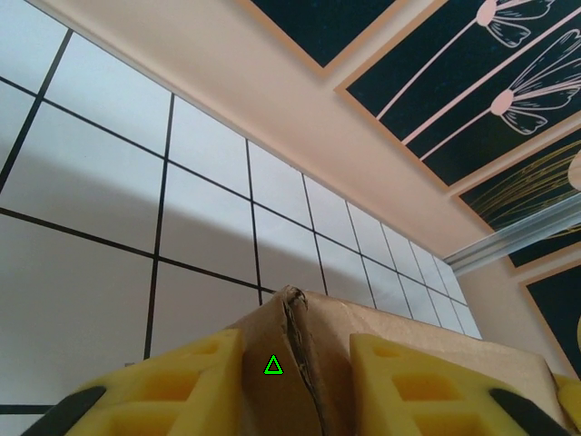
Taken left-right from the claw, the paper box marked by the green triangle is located 0.5 centimetres to the left.
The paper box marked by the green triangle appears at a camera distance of 8.2 centimetres.
